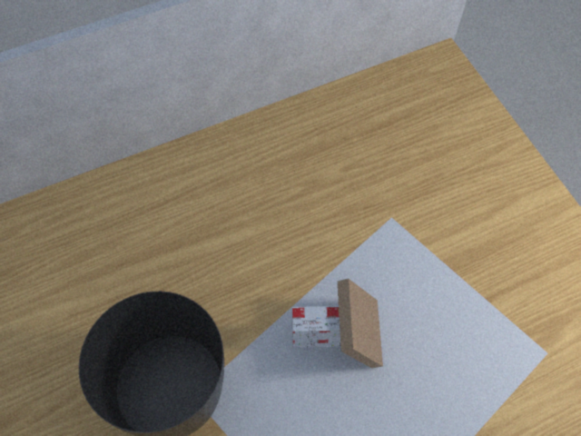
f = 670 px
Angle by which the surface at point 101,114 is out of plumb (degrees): 0
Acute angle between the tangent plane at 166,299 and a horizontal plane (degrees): 86
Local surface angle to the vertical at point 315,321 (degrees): 90
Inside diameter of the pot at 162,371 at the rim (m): 0.22
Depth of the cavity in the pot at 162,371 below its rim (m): 0.17
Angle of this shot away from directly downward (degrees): 28
